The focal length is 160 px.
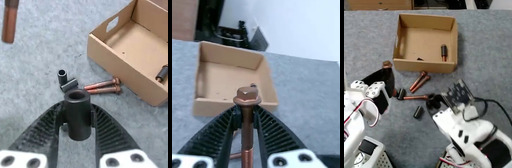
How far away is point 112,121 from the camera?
10.9cm

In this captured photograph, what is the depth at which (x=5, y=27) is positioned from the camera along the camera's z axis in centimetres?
15.0

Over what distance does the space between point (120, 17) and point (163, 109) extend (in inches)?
8.50

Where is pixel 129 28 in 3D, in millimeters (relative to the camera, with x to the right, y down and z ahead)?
(113, -139, 392)

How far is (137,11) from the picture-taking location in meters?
0.38

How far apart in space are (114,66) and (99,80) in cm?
4.3

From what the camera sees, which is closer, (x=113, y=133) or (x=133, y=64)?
(x=113, y=133)

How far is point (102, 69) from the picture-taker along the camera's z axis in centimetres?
33.6

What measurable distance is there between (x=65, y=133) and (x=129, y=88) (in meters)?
0.15

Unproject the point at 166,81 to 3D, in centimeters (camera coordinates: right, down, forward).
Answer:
(16.8, -0.5, 32.3)

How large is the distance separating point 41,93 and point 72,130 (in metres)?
0.19

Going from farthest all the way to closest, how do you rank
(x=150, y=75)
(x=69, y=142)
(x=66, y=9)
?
(x=66, y=9) > (x=150, y=75) > (x=69, y=142)

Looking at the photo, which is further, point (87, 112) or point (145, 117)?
point (145, 117)

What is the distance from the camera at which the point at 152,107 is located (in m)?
0.30

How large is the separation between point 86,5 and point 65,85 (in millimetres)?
255

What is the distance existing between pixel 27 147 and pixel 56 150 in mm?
17

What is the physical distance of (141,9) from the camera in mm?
372

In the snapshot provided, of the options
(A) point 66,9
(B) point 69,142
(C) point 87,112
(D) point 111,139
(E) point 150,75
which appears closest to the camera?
(D) point 111,139

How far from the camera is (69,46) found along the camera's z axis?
356mm

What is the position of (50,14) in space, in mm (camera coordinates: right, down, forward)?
(-85, -175, 403)

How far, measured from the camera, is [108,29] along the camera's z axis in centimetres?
36.8

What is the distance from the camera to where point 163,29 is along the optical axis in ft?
1.21
